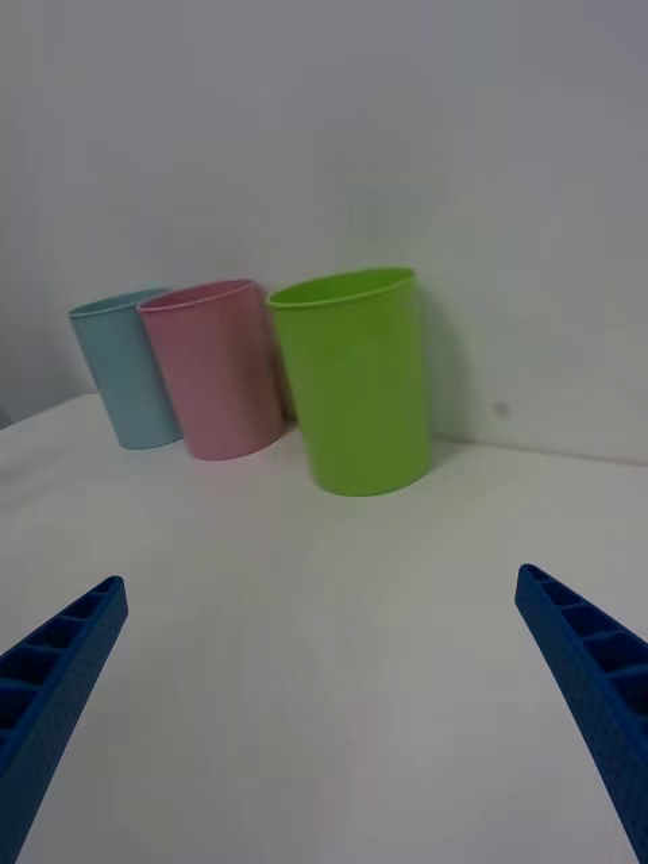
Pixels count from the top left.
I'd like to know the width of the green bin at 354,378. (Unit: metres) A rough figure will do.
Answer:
Around 0.14 m, I'd say.
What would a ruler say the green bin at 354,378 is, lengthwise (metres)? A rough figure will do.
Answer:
0.25 m, roughly.
